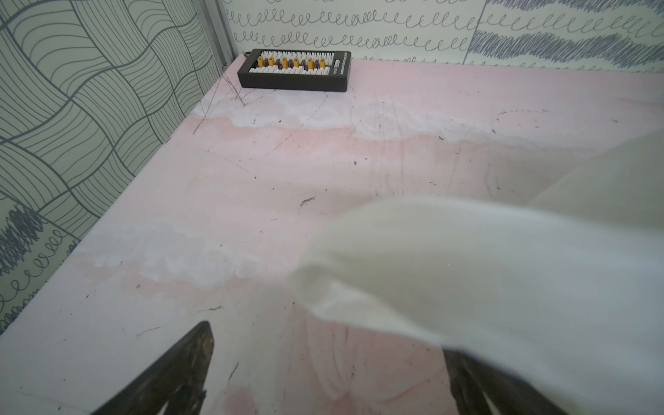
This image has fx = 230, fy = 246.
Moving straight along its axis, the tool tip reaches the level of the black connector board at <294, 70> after 27.8cm.
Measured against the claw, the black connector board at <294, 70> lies left.
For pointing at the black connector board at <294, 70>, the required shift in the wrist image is up.
